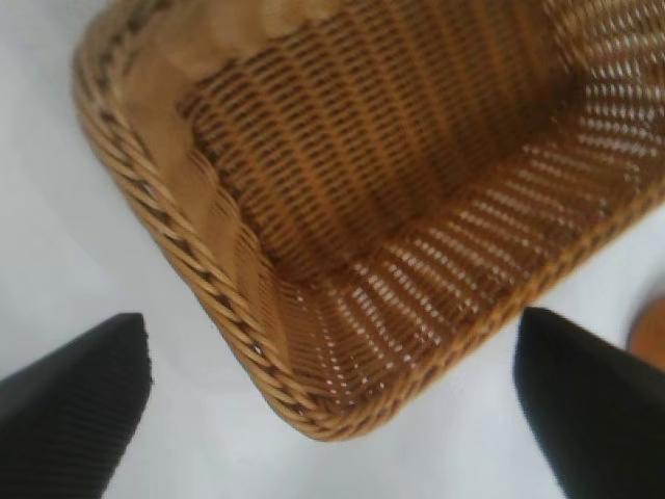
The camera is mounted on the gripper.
Given 17 inches, is the spot at (640,59) nearer the camera than that?
yes

Would the spot at (505,483) be farther from the viewpoint than the spot at (609,241)?
yes

depth from camera for the spot at (103,119)
Report lengths in inches.
6.5 inches

Estimate how far from the lens the spot at (356,219) is. Report lengths in inches.
11.5 inches

How far from the spot at (356,219) is the spot at (103,119)? Report lengths in inches.
6.0 inches

The spot at (446,329) — depth? Report lengths in inches.
9.8 inches

If I'm looking through this camera, how far away is the spot at (187,81)? Report lengths in inches.
9.4 inches

